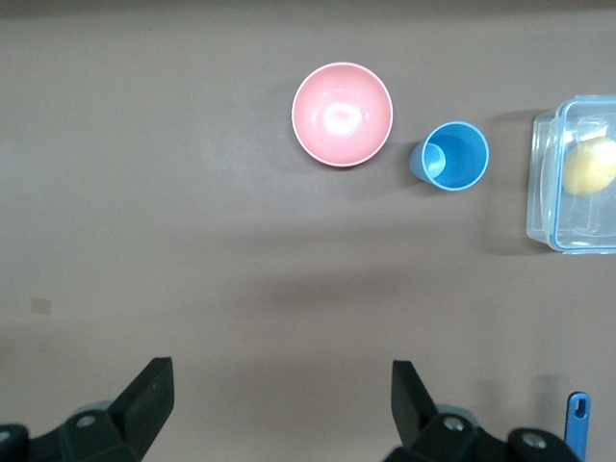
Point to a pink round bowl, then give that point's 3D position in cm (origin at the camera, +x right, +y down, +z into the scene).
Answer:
[343,114], at (4.7, -17.0, 53.3)

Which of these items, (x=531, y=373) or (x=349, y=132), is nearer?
(x=349, y=132)

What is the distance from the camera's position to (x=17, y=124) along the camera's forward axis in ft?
1.78

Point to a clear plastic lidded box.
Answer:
(573,174)

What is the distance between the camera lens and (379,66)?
0.54 meters

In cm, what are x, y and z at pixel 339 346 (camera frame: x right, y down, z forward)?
(4.6, 18.2, 59.1)

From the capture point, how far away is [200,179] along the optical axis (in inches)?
21.90

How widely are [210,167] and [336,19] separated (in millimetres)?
282

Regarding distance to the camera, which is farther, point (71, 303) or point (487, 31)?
point (71, 303)

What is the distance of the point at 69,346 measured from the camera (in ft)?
1.92

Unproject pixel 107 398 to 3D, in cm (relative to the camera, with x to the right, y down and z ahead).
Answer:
(-32.8, 26.9, 59.6)

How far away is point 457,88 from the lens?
0.55m

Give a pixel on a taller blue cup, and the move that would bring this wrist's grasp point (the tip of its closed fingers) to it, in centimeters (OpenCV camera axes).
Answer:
[453, 155], offset (21.4, -16.9, 36.3)

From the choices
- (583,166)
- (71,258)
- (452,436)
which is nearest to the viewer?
(452,436)

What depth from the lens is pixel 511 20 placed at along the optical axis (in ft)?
1.76

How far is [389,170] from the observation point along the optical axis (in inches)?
22.02

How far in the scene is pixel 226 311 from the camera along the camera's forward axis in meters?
0.58

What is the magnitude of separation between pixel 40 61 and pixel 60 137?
10.9 centimetres

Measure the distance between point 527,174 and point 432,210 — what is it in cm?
15.5

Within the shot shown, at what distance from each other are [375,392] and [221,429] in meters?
0.26
